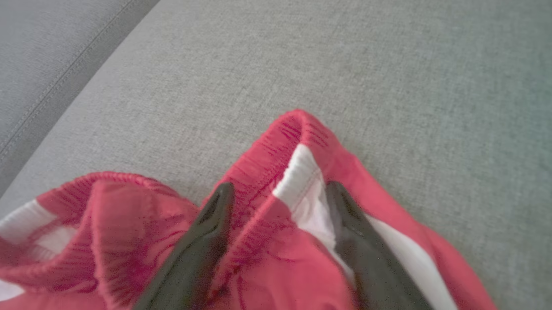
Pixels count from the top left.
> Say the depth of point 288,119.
roughly 4.1in
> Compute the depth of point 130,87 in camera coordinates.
roughly 7.7in
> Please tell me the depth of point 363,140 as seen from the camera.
roughly 5.0in
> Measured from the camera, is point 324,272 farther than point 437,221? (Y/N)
N
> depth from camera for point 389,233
roughly 3.4in
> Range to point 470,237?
roughly 3.9in
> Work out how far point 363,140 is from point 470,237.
roughly 2.5in
